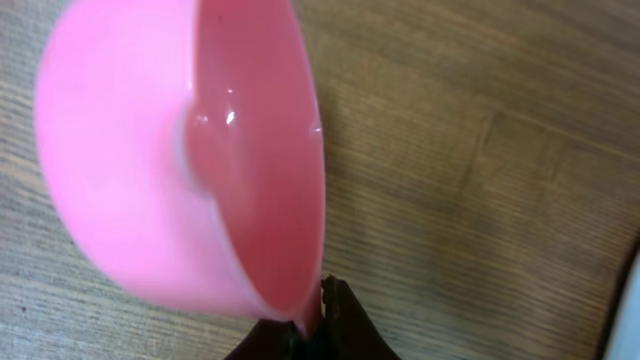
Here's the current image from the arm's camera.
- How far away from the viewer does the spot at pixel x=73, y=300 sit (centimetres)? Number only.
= 11.5
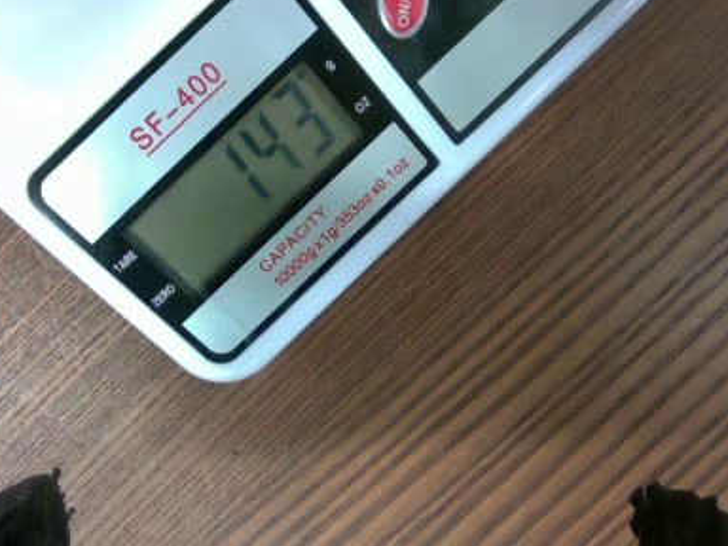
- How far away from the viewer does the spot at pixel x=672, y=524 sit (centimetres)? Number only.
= 9.0
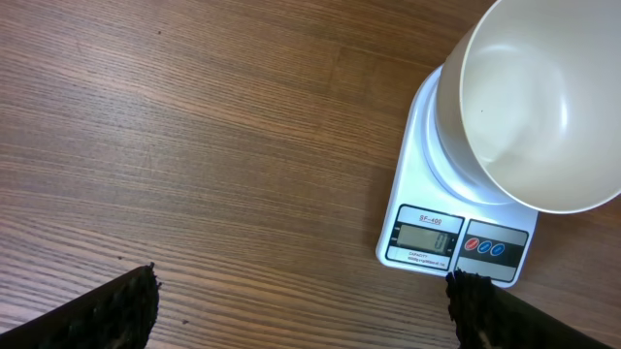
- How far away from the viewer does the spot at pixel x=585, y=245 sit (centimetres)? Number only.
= 34.6
